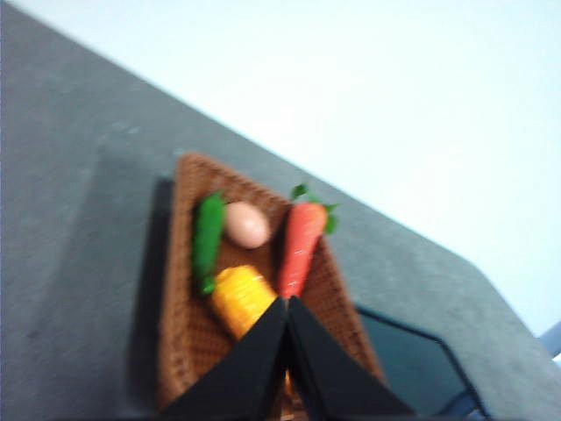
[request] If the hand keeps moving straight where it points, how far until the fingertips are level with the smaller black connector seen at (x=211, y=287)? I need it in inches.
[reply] I can't find the smaller black connector in this picture.
[request] Point to the corn, then give the depth in inches.
[reply] (x=239, y=298), 12.7 in
